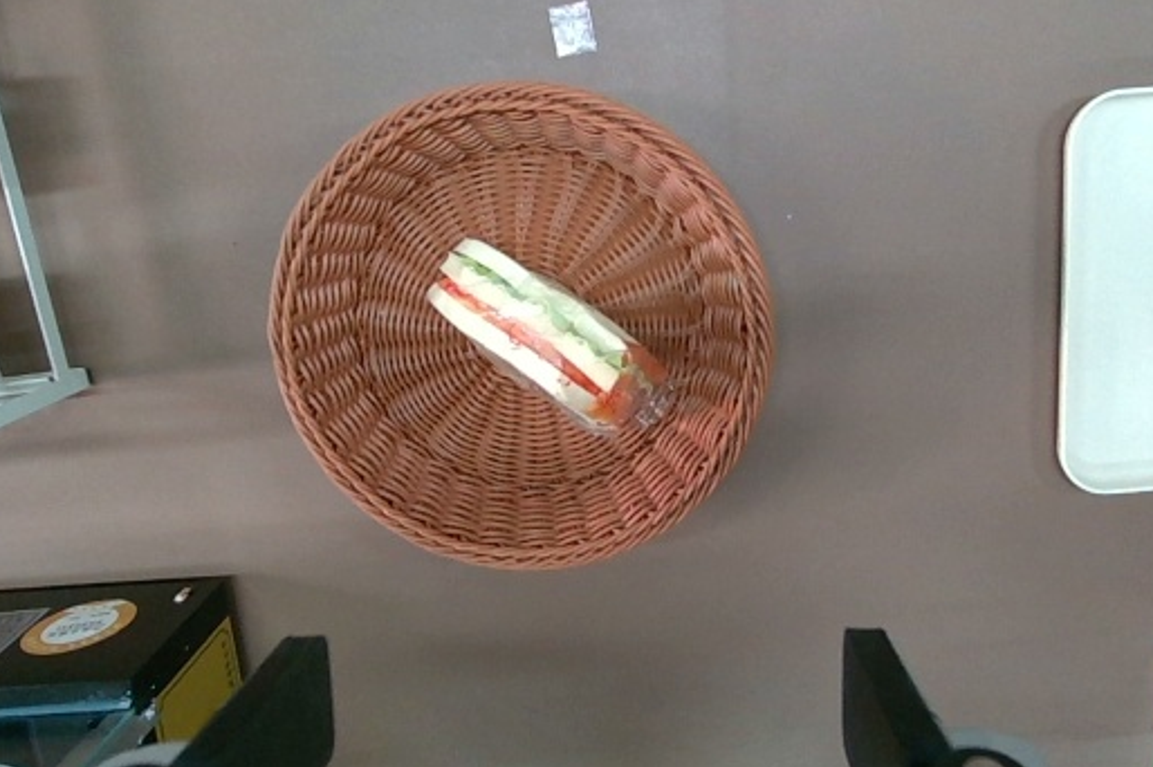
For a robot that picked up the basket at (371, 427), which way would it carry it to reach the sandwich, left or right in the frame?

right

Is the basket at (371, 427) thinner than 0.5m in width? True or false?

true

